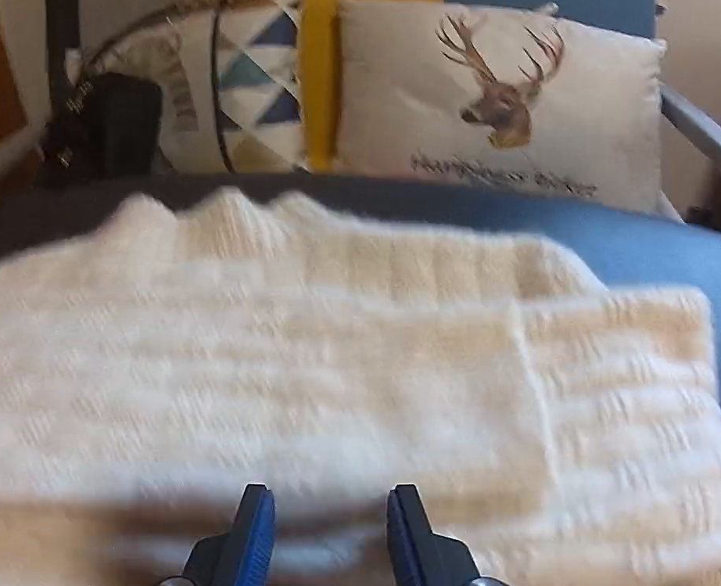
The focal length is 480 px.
How much distance separates the camera from the deer cushion at (496, 96) in centimetres?

61.9

Tell me how far into the scene the surface at (413, 247) sits, measured from the camera. I need it in centimetres.

23.3

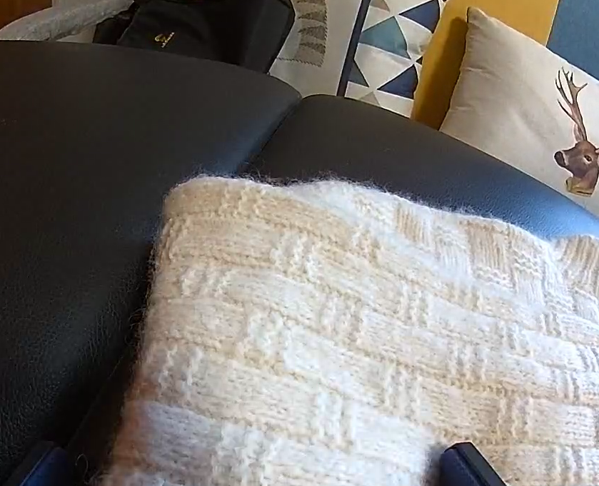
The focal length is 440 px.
How much distance separates the camera from the cream knitted sweater at (368, 360) in centimetres?

11.7

Tell me how far into the scene the surface at (511, 171) sits, measured from the camera. I need it in centimetres.

32.5

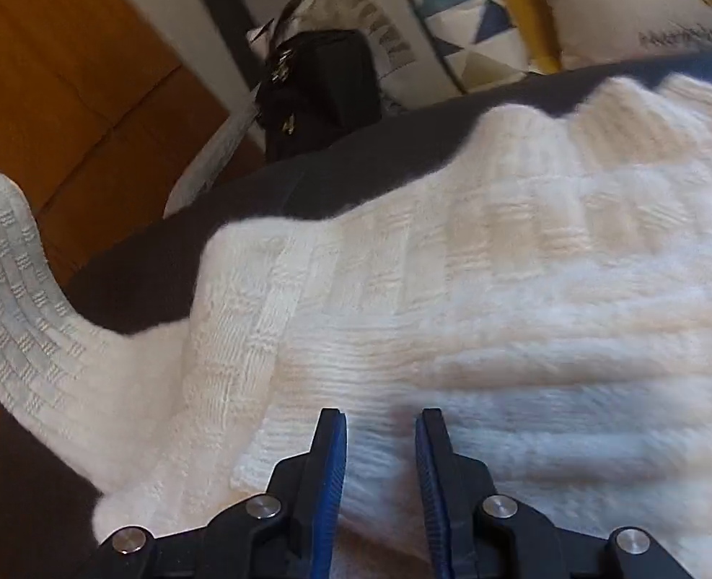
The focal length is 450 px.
How much distance separates the camera from the cream knitted sweater at (607, 304) in centimetres?

12.0

Tell me how far into the scene the black handbag at (318, 87) sits, measured from the camera. I need it in centimetres.

63.1

